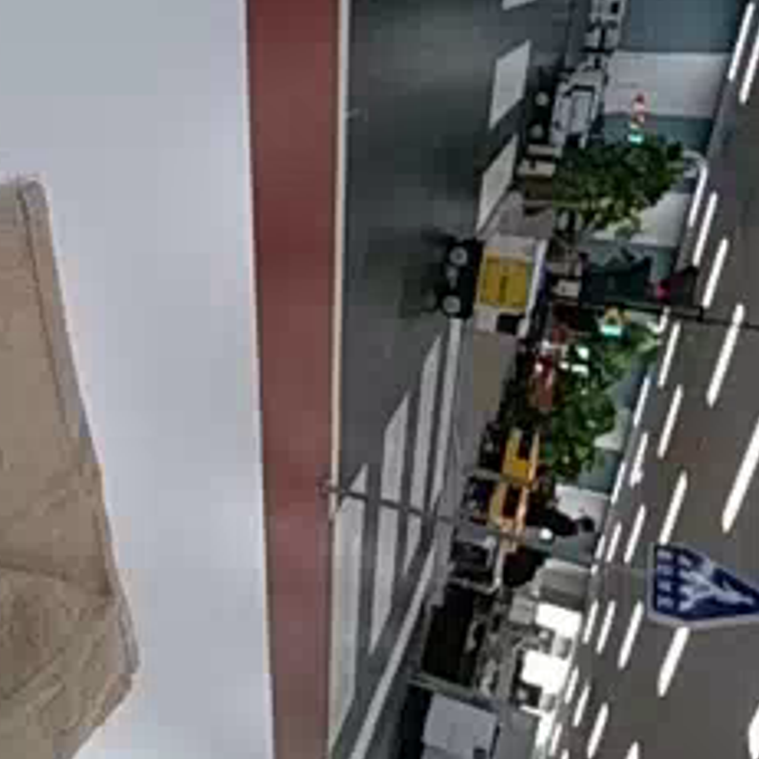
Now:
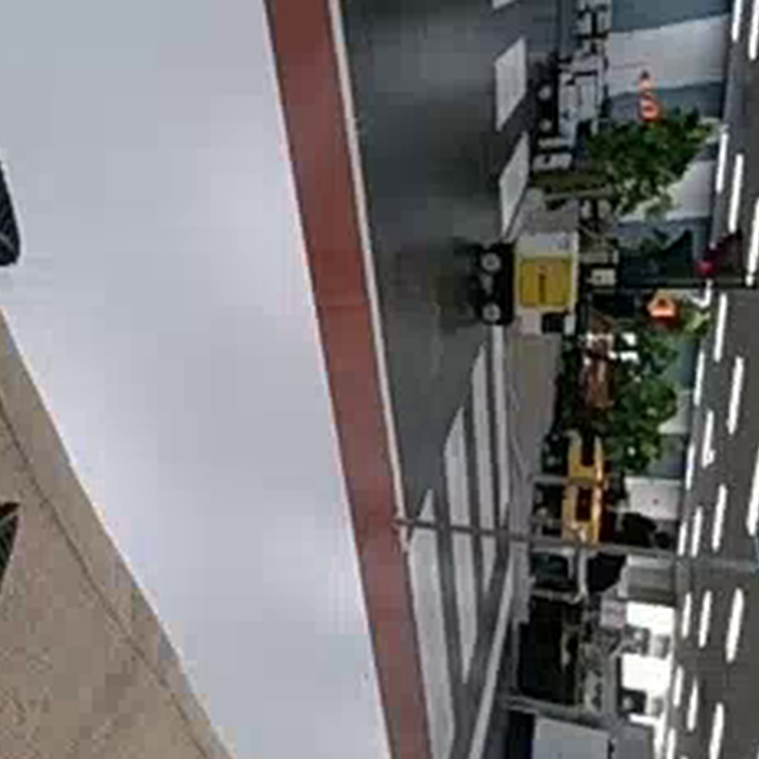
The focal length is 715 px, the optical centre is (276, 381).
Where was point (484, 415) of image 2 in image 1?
[430, 402]
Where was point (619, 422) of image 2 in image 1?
[558, 429]
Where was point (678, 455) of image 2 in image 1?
[608, 470]
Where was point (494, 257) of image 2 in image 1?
[463, 252]
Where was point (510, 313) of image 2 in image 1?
[470, 308]
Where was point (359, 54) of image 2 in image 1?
[362, 35]
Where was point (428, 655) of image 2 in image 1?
[340, 619]
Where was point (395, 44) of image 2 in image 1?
[400, 29]
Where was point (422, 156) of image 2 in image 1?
[408, 142]
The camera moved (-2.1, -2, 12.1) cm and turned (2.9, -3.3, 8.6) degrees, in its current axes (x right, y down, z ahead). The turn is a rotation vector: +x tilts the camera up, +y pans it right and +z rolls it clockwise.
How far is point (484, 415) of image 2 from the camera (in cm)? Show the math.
Same point in image 1: (430, 402)
Lens distortion: small
Corrected for the turn = (430, 402) rotated by (-2.9, 3.3, -8.6) degrees = (478, 412)
Shift in x = 478 - 484 = -6 px, too small to triangulate
Depth by eye ≈ 577.0 cm
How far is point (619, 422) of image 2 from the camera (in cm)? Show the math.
Same point in image 1: (558, 429)
Lens distortion: small
Corrected for the turn = (558, 429) rotated by (-2.9, 3.3, -8.6) degrees = (615, 420)
Shift in x = 615 - 619 = -4 px, too small to triangulate
Depth by eye ≈ 1007.8 cm
